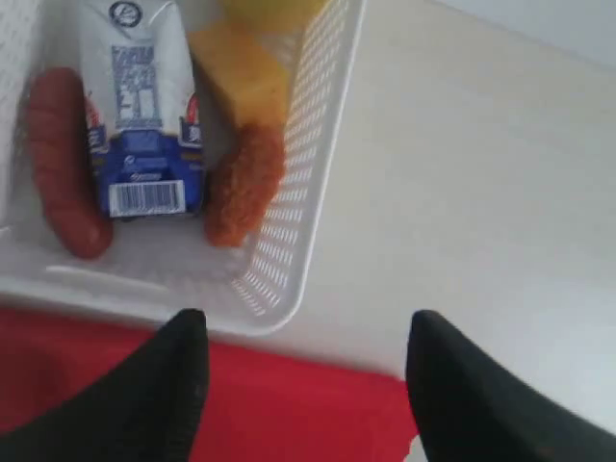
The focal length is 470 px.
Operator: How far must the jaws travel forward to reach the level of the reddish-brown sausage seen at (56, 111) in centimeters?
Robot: 12.5 centimetres.
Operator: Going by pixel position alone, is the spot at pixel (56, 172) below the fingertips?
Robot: No.
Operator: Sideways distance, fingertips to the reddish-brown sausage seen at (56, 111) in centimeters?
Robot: Left 11.6 centimetres.
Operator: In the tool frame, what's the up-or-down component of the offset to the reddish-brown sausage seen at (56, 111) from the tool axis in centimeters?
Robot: Up 4.0 centimetres.
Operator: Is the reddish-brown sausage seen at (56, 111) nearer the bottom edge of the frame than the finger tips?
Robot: No.
